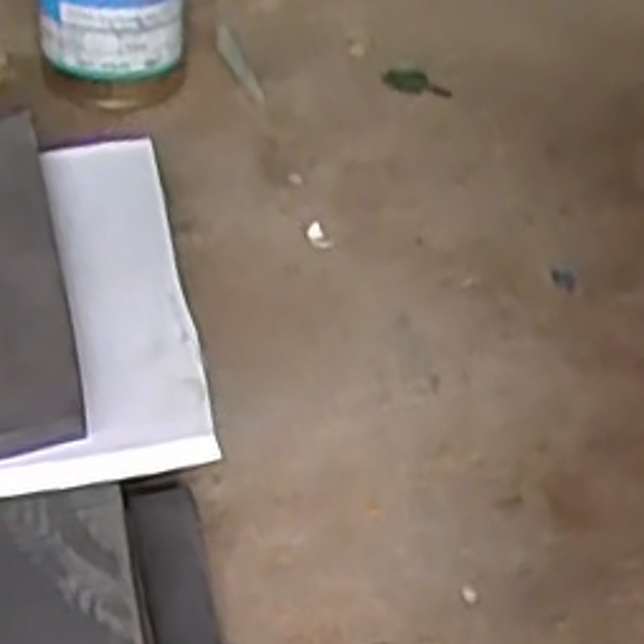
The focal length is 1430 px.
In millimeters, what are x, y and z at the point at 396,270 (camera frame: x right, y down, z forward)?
(47, -32, 901)

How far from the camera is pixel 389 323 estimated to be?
84.8 cm

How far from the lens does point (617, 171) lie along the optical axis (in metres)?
1.019

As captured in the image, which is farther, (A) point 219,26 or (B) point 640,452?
(A) point 219,26

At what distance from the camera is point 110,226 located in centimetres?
71.6

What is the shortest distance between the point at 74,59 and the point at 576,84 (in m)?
0.389

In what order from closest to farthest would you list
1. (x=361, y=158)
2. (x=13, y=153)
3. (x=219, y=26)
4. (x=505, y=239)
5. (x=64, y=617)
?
(x=64, y=617) → (x=13, y=153) → (x=505, y=239) → (x=361, y=158) → (x=219, y=26)

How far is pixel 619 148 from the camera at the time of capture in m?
1.041

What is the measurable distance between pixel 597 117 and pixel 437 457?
428 mm

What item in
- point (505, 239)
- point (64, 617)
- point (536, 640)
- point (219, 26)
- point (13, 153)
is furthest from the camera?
point (219, 26)

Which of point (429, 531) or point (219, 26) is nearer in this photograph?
point (429, 531)

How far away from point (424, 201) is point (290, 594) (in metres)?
0.398

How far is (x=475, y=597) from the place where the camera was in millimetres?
647

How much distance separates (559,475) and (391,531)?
9.9 cm

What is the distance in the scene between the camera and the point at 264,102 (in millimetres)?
1117

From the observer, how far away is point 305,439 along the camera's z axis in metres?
0.747

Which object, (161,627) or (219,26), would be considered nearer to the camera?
(161,627)

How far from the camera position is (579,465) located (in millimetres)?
735

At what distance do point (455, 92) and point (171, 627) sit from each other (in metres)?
0.637

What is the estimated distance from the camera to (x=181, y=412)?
0.583m

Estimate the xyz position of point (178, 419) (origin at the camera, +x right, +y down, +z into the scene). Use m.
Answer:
(-0.058, 0.040, 0.579)

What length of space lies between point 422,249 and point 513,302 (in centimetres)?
8.0

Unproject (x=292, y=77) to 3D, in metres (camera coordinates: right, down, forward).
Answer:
(-0.023, -0.192, 1.150)
